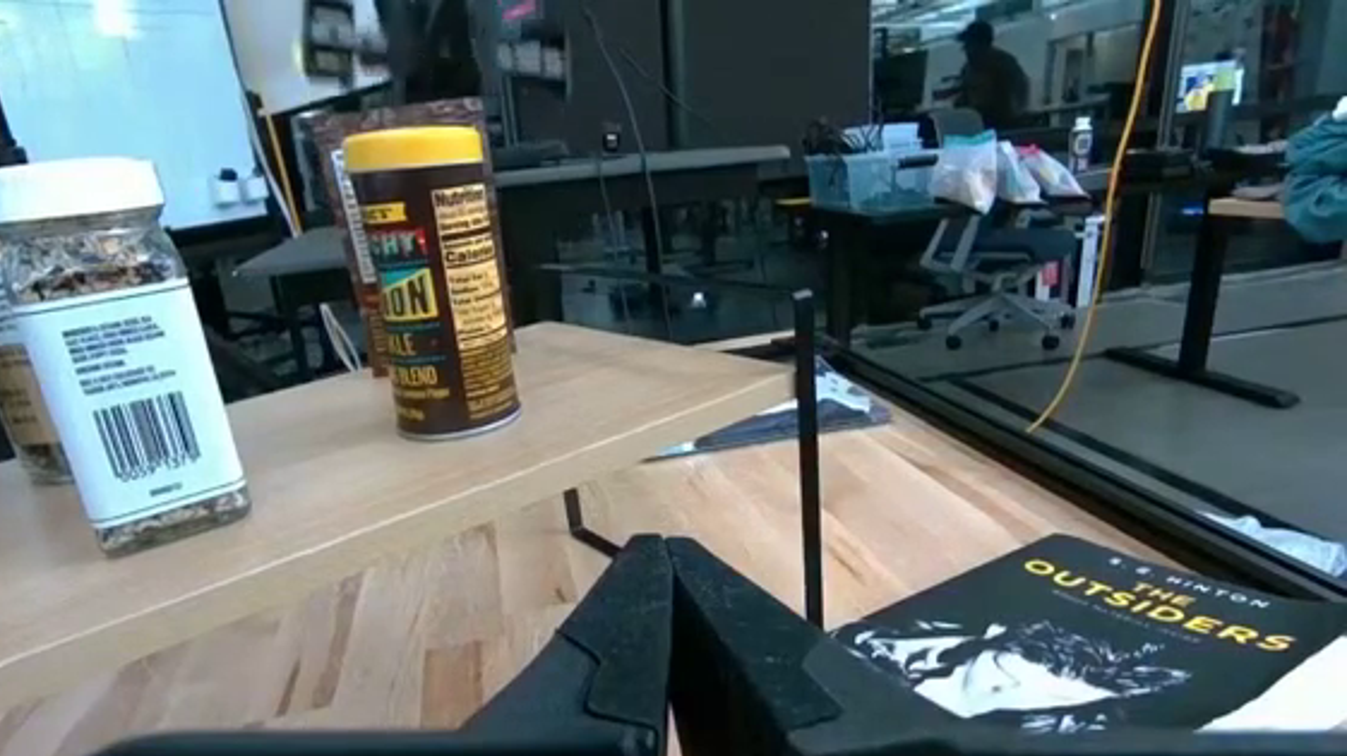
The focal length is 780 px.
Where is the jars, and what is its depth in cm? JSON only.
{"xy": [94, 337], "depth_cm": 21.6}
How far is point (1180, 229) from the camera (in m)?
2.831
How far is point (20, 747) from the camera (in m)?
0.376
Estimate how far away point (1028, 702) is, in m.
0.301
